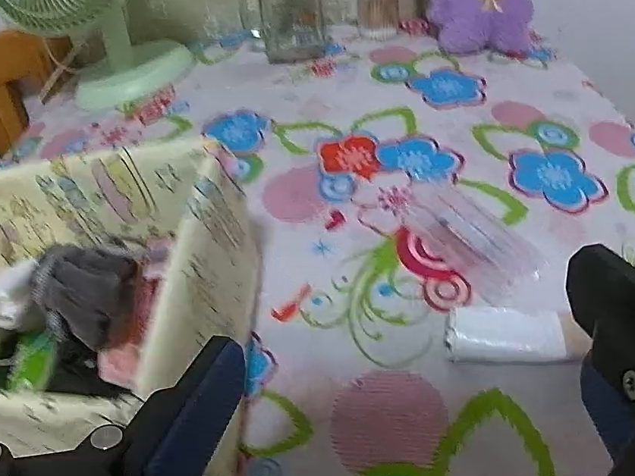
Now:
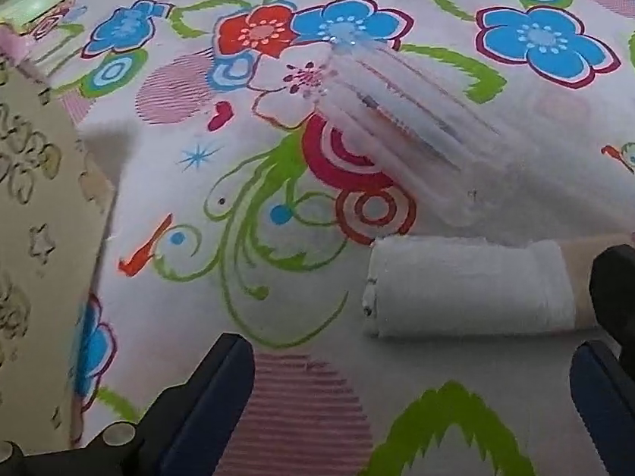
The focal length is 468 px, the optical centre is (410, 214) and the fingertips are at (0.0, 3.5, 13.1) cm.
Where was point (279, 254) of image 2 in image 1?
[387, 314]
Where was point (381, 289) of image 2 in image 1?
[457, 335]
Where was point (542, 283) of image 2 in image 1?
[549, 336]
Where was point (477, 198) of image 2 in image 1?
[511, 286]
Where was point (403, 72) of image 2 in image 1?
[460, 201]
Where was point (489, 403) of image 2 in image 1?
[515, 399]
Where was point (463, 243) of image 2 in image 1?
[504, 312]
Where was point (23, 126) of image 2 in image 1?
[232, 217]
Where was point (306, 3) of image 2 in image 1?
[385, 137]
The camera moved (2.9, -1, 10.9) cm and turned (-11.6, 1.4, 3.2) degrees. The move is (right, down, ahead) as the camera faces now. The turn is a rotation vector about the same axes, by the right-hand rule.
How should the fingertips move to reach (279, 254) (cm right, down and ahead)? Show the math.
In image 1: (387, 314)
Lens distortion: small
With the camera's turn undone = (387, 314) rotated by (11.6, -1.4, -3.2) degrees = (379, 219)
Parallax in x = 379 - 279 = 100 px
Pixels from centre = 379 - 410 = -31 px
Depth = (focal length * move right - pixels from centre * move ahead) / parallax = (468 * 2.9 - (-31) * 10.9) / 100 = (1357.2 - (-337.9)) / 100 = 1695.1 / 100 = 17.0 cm
Right of the camera = (x - centre x) * depth / focal length = (279 - 410) * 17.0 / 468 = -4.8 cm
Down from the camera = (y - centre y) * depth / focal length = (254 - 214) * 17.0 / 468 = 1.5 cm
From the fingertips = (right, down, depth) - fingertips = (-4.8, 1.5, 17.0) - (0.0, 3.5, 13.1) = (-4.8, -2.0, 3.9) cm
Would the fingertips close on that exact spot? no
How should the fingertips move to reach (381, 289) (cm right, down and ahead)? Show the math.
In image 1: (457, 335)
Lens distortion: small
With the camera's turn undone = (457, 335) rotated by (11.6, -1.4, -3.2) degrees = (448, 235)
Parallax in x = 448 - 381 = 67 px
Pixels from centre = 448 - 410 = 38 px
Depth = (focal length * move right - pixels from centre * move ahead) / parallax = (468 * 2.9 - 38 * 10.9) / 67 = (1357.2 - 414.2) / 67 = 943 / 67 = 14.1 cm
Right of the camera = (x - centre x) * depth / focal length = (381 - 410) * 14.1 / 468 = -0.9 cm
Down from the camera = (y - centre y) * depth / focal length = (289 - 214) * 14.1 / 468 = 2.3 cm
From the fingertips = (right, down, depth) - fingertips = (-0.9, 2.3, 14.1) - (0.0, 3.5, 13.1) = (-0.9, -1.2, 1.0) cm
Would the fingertips close on that exact spot? maybe
